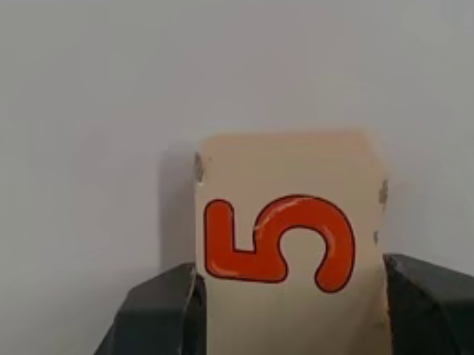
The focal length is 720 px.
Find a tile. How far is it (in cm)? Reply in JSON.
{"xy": [290, 204], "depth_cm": 10.0}
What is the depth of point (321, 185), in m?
0.101
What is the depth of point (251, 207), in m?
0.100
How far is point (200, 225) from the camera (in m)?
0.100
